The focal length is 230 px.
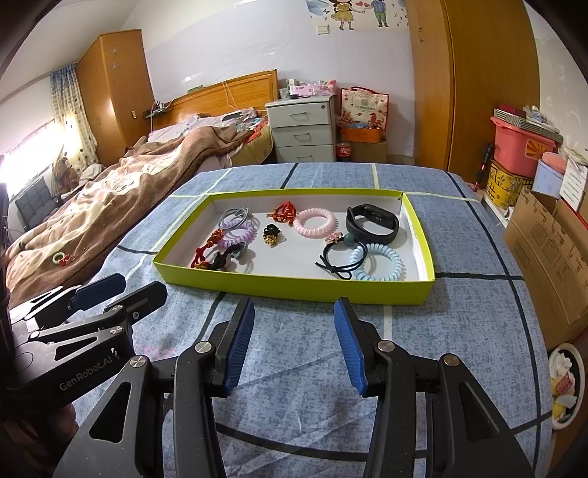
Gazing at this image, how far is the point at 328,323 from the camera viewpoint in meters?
0.175

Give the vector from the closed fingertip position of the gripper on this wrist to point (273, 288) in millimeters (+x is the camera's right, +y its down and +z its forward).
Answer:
(-17, -1, 60)

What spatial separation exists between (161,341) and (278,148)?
4.609 feet

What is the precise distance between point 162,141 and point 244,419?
2049 mm

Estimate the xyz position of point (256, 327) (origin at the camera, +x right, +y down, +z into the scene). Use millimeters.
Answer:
(-30, 67, 181)

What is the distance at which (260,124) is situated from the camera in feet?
4.496

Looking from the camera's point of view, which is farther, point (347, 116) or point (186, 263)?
point (347, 116)

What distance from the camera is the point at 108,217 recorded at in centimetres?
55.3

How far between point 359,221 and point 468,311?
0.167 m

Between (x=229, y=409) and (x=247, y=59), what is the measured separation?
2084 millimetres

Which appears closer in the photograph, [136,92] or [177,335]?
[177,335]

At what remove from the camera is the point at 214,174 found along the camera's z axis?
48.1cm

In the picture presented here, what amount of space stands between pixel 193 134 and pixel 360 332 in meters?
1.184

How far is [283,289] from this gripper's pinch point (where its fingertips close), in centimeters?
5.9

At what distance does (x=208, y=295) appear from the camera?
214mm

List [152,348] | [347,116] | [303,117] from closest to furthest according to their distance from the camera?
1. [152,348]
2. [303,117]
3. [347,116]

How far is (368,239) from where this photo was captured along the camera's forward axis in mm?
230

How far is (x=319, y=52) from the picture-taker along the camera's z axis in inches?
47.84

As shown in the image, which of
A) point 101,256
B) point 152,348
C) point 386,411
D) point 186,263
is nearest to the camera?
point 386,411

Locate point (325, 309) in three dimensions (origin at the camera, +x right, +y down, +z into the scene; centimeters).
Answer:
(2.7, 5.3, 18.6)

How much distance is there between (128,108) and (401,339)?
2611mm

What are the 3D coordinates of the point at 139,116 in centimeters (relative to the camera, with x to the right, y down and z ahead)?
(-157.1, -134.8, 163.8)

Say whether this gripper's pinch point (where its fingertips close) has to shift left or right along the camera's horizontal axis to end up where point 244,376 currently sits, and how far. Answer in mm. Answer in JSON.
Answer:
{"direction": "left", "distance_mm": 37}

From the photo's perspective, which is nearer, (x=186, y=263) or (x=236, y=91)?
(x=186, y=263)

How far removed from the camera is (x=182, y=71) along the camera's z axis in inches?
58.68

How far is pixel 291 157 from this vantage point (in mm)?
1402

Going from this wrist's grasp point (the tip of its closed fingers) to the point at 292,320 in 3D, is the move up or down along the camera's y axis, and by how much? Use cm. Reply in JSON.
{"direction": "down", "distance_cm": 2.5}
